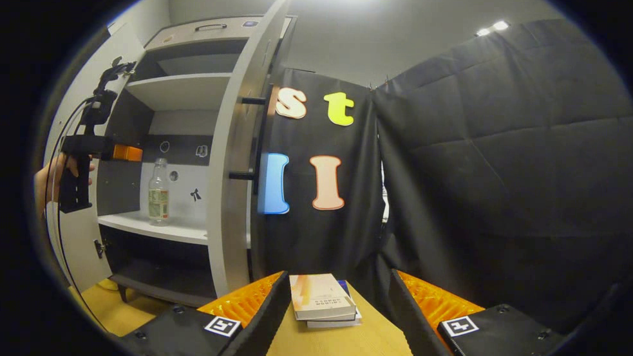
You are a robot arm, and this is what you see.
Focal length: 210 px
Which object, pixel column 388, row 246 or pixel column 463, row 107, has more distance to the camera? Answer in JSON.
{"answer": "pixel column 388, row 246"}

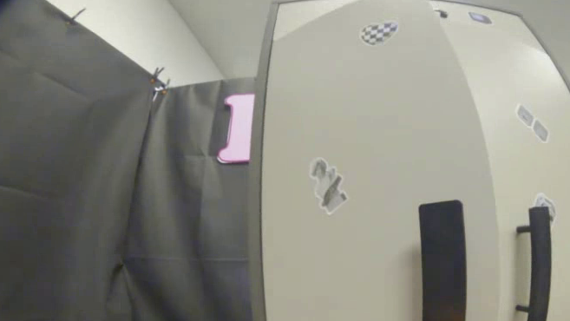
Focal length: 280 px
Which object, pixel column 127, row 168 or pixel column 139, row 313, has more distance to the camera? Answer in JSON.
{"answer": "pixel column 127, row 168"}

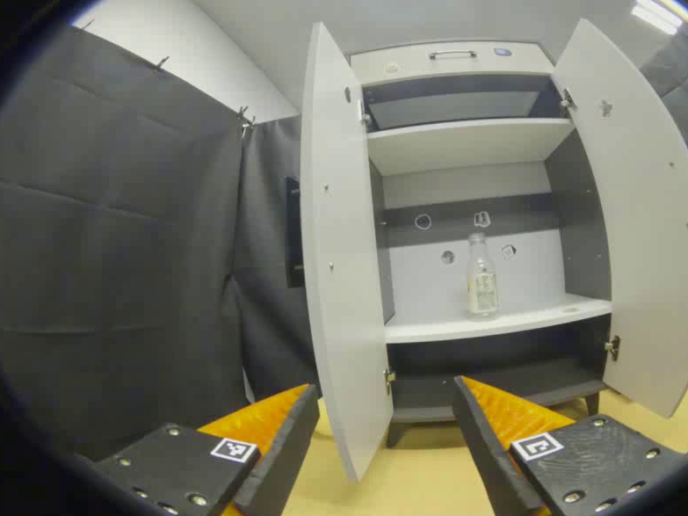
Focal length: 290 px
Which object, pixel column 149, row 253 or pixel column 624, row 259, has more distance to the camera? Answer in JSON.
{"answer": "pixel column 149, row 253"}

